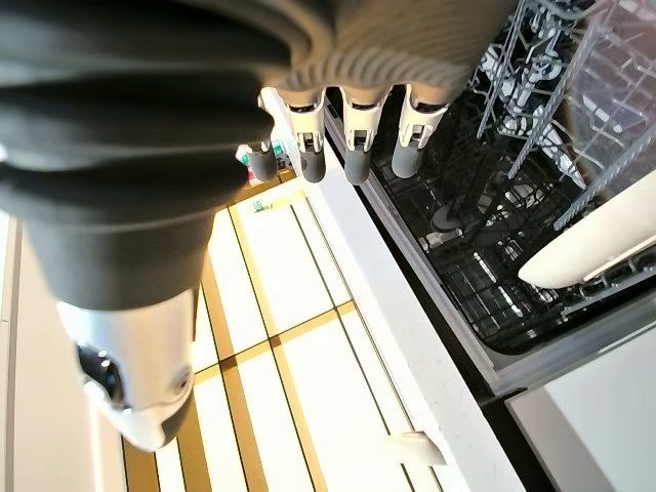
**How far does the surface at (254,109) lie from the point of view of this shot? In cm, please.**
About 6.4 cm

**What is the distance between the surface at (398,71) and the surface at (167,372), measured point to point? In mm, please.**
About 91 mm

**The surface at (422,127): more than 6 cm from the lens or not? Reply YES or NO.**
YES

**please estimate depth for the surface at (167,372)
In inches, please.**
About 3.1 in

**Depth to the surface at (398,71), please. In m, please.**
About 0.078 m

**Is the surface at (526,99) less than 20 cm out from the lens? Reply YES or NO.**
NO

